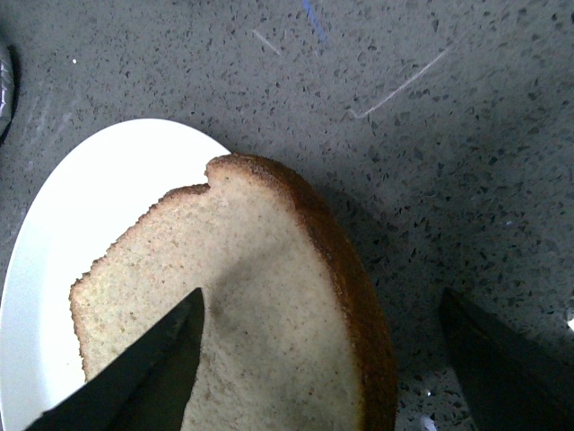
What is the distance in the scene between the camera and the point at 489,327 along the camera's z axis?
0.273ft

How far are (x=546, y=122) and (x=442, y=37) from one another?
4.0 centimetres

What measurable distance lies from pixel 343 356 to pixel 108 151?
0.142 m

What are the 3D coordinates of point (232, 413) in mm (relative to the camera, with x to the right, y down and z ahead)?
(-15, 53, 98)

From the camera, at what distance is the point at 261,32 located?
0.473ft

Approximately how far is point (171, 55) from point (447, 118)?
0.430ft

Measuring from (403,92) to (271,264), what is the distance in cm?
7.0

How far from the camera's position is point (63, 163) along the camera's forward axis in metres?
0.173

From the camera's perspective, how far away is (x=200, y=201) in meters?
0.109

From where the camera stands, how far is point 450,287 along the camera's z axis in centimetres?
10.2

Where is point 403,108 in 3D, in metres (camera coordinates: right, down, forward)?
(0.037, -0.035, 0.113)

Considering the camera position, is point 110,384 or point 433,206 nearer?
point 110,384

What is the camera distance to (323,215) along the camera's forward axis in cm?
9.0

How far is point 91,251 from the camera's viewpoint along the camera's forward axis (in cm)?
18.2

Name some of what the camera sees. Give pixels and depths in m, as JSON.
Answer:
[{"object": "bread", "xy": [261, 306], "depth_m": 0.093}]

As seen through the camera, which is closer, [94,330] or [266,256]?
[266,256]

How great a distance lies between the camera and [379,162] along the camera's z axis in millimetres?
115
